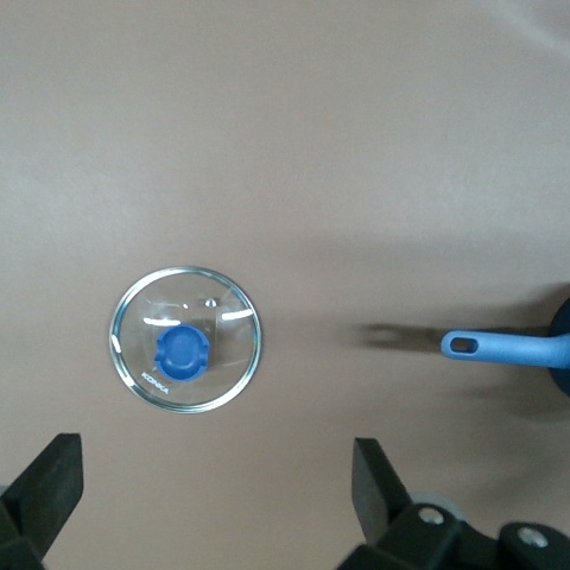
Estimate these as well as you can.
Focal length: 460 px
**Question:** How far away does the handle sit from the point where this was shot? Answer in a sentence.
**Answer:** The distance from the camera to the handle is 46.6 cm.

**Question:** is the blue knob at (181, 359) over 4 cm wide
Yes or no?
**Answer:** yes

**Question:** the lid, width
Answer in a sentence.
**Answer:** The width of the lid is 17.3 cm.

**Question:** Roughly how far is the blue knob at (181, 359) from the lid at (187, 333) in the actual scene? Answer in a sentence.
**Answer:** The actual distance between the blue knob at (181, 359) and the lid at (187, 333) is close to 2.9 cm.

